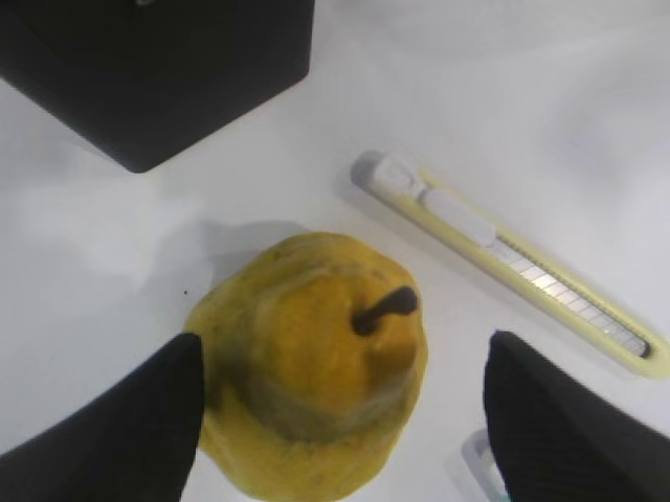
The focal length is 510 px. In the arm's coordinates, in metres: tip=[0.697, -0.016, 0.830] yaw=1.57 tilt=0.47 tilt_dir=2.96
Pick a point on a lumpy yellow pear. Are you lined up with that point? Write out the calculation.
Lumpy yellow pear: at (314, 356)
Spot straight below the gripper: (344, 370)
Gap right in the picture: about -0.008 m
Gap up in the picture: about 0.007 m
Picture right, in the arm's axes = (cos(yaw), sin(yaw)) = (cos(1.57), sin(1.57)) = (0.001, 1.000)
Picture up, in the arm's axes = (-sin(yaw), cos(yaw)) = (-1.000, 0.001)
Move = gap right * picture right + gap up * picture up = -0.008 * (0.001, 1.000) + 0.007 * (-1.000, 0.001) = (-0.007, -0.008) m
Goal = tip + move = (0.697, -0.016) + (-0.007, -0.008) = (0.690, -0.024) m
Distance to move = sqrt((-0.007)^2 + (-0.008)^2) = 0.011 m
Lined up (within 0.02 m)? 0.011 < 0.02, so yes
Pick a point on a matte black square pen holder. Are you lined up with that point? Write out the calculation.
Matte black square pen holder: at (157, 63)
Spot straight below the gripper: (344, 370)
Gap right in the picture: about -0.045 m
Gap up in the picture: about 0.072 m
Picture right, in the arm's axes = (cos(yaw), sin(yaw)) = (cos(1.57), sin(1.57)) = (0.001, 1.000)
Picture up, in the arm's axes = (-sin(yaw), cos(yaw)) = (-1.000, 0.001)
Move = gap right * picture right + gap up * picture up = -0.045 * (0.001, 1.000) + 0.072 * (-1.000, 0.001) = (-0.072, -0.045) m
Goal = tip + move = (0.697, -0.016) + (-0.072, -0.045) = (0.625, -0.061) m
Distance to move = sqrt((-0.072)^2 + (-0.045)^2) = 0.085 m
Lined up (within 0.02 m)? 0.085 >= 0.02, so no
